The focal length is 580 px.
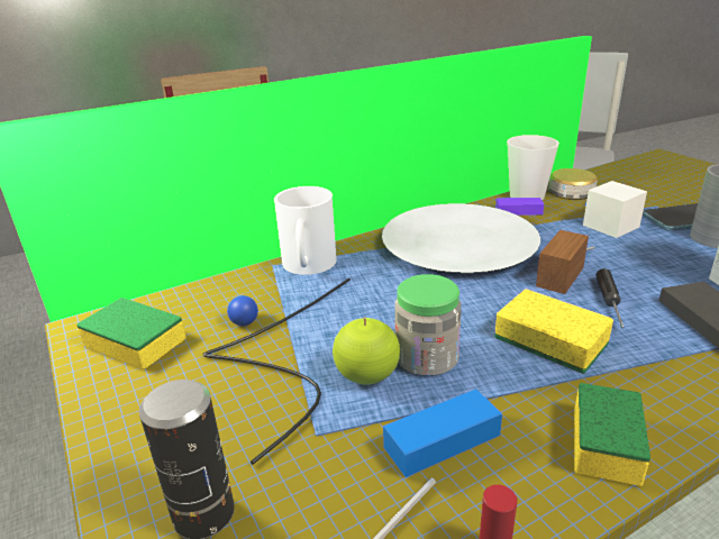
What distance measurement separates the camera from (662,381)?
2.067 ft

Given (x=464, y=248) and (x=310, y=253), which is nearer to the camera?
(x=310, y=253)

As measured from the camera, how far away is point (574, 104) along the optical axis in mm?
1466

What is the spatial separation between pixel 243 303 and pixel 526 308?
353mm

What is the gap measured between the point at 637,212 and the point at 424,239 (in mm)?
349

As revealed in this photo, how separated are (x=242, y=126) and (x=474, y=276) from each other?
518 millimetres

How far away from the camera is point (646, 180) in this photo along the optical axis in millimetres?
1147

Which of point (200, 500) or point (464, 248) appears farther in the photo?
point (464, 248)

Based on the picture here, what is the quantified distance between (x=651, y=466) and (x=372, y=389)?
28.0cm

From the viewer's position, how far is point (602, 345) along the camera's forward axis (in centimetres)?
66.5

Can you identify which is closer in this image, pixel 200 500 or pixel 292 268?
pixel 200 500

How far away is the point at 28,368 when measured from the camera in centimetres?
204.5

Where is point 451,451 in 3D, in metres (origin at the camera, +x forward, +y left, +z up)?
(0.544, -0.087, -0.173)

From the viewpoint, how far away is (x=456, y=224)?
991 mm

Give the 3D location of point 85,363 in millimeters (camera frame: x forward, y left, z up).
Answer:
(702, 334, -114)

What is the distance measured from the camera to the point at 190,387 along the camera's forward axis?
449 mm

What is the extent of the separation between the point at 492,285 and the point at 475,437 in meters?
0.308

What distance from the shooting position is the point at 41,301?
2450 millimetres

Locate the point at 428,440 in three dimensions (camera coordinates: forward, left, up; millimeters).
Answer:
(528, -63, -157)

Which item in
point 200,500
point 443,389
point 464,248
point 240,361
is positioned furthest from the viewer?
point 464,248

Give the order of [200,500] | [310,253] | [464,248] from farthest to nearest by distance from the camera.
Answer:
1. [464,248]
2. [310,253]
3. [200,500]

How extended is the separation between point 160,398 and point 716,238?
83.6 centimetres

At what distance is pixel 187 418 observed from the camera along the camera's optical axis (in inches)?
16.62
